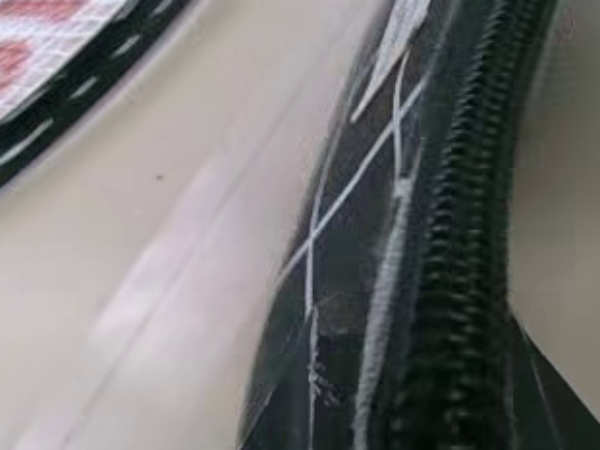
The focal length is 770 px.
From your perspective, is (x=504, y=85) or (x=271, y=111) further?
(x=271, y=111)

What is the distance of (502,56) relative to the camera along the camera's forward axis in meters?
0.077

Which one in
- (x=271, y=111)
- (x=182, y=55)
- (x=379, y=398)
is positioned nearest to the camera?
(x=379, y=398)

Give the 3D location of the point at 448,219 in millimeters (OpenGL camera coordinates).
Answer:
(13, 0, -67)

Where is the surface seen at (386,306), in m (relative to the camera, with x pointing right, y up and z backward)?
(0.008, -0.007, -0.067)

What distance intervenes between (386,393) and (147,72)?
299mm

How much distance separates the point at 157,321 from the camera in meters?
0.216

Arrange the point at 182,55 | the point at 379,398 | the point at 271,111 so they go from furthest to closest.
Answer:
the point at 182,55 > the point at 271,111 > the point at 379,398

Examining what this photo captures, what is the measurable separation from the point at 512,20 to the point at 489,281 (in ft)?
0.099

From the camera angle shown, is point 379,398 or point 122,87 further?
point 122,87

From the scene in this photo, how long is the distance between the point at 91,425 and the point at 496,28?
0.522ft

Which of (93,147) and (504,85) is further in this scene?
(93,147)

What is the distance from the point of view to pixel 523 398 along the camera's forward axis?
0.067 metres

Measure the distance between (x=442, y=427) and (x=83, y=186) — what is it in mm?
257

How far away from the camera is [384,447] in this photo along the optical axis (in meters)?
0.060

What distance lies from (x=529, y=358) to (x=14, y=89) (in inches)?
12.33

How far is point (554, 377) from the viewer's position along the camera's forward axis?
7.0 centimetres

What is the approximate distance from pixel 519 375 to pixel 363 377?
1.5cm

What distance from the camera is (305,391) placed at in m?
0.068

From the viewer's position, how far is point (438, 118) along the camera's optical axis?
73 millimetres

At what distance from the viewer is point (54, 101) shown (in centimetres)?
32.8

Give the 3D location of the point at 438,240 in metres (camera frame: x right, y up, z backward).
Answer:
(0.012, -0.001, -0.066)

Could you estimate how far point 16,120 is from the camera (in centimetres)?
32.2
